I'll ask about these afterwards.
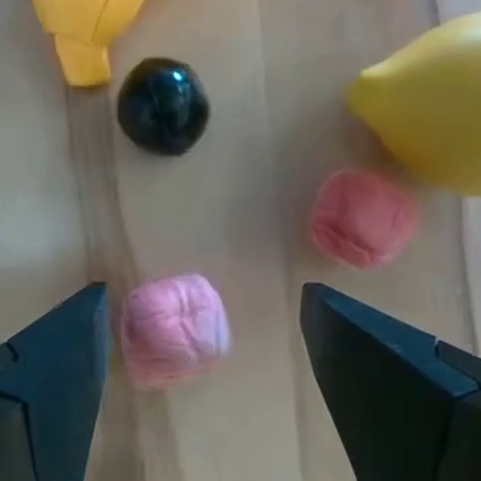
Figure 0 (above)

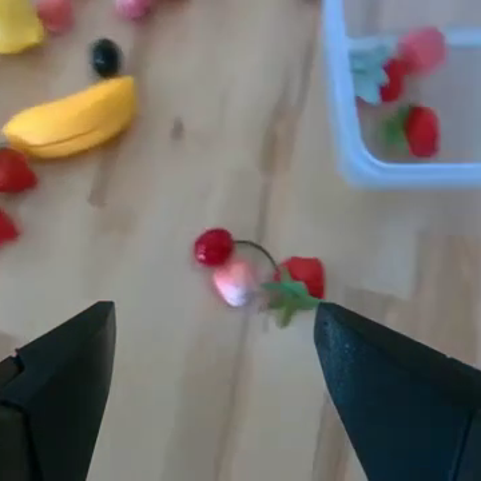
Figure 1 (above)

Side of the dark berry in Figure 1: left.
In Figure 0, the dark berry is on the left.
